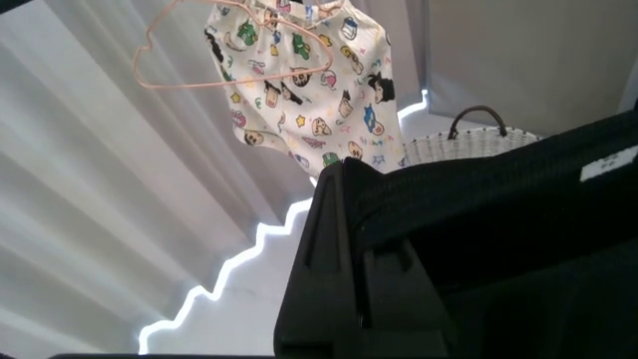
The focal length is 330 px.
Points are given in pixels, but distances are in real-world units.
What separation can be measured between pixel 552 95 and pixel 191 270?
1581 mm

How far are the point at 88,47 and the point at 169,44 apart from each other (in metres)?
0.204

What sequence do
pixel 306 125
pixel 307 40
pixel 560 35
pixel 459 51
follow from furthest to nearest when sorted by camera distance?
pixel 459 51, pixel 560 35, pixel 306 125, pixel 307 40

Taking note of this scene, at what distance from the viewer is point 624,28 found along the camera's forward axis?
3.299 ft

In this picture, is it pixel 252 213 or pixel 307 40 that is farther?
pixel 252 213

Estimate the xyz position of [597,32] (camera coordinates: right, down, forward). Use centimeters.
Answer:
(93.3, -49.1, 105.9)

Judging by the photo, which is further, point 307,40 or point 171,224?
point 171,224

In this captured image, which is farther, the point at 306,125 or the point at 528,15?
the point at 528,15

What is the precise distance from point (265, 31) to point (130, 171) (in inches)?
28.27

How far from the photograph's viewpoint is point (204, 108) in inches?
42.27

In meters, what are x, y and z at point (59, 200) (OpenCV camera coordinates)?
(-0.737, 0.058, 0.926)

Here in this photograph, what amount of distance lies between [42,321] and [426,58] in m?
1.843

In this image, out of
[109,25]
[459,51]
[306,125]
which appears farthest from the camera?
[459,51]

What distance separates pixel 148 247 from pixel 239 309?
1.363 ft

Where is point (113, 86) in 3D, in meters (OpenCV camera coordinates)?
(-0.562, -0.263, 0.895)

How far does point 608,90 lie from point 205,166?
1441 mm

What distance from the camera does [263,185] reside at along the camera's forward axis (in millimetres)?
1331

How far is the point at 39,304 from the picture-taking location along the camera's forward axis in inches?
38.77

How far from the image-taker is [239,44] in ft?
1.977

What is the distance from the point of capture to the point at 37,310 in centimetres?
98.3

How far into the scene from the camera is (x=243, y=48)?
604 millimetres

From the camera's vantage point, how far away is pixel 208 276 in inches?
52.22

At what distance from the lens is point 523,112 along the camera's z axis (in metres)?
1.395
